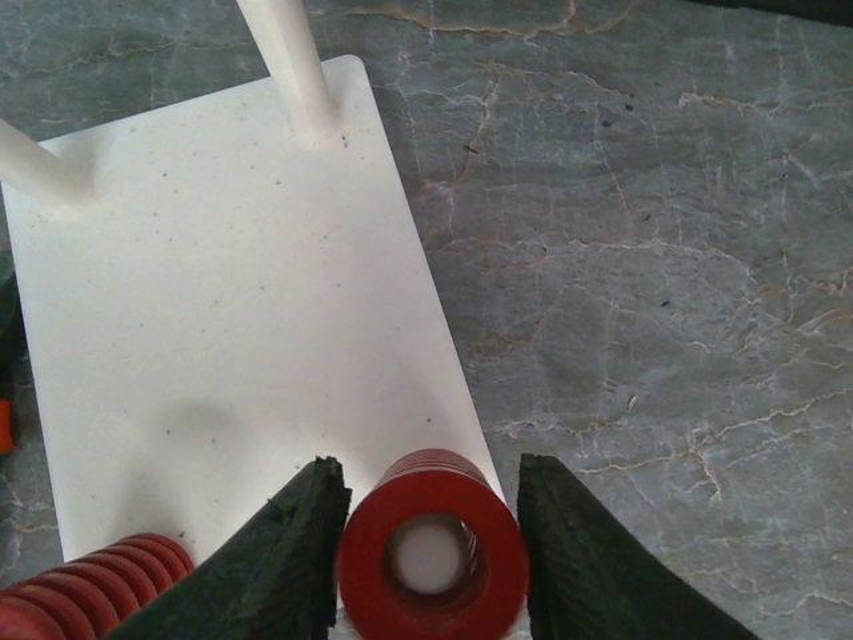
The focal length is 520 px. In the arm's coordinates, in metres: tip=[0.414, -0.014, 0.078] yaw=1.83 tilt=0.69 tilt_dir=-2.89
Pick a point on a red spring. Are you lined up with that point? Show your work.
Red spring: at (433, 487)
Where the gripper would land if lowered straight down: (438, 508)
Gap right in the picture ≈ -0.001 m
Gap up in the picture ≈ 0.004 m
Picture right, in the arm's axes = (cos(yaw), sin(yaw)) = (cos(1.83), sin(1.83)) = (-0.256, 0.967)
Picture up, in the arm's axes = (-sin(yaw), cos(yaw)) = (-0.967, -0.256)
Move = gap right × picture right + gap up × picture up = -0.001 × (-0.256, 0.967) + 0.004 × (-0.967, -0.256) = (-0.004, -0.002) m
Target = tip + move = (0.414, -0.014) + (-0.004, -0.002) = (0.410, -0.016) m
Distance to move = √((-0.004)² + (-0.002)²) = 0.004 m
Lined up (within 0.02 m)? 0.004 < 0.02, so yes
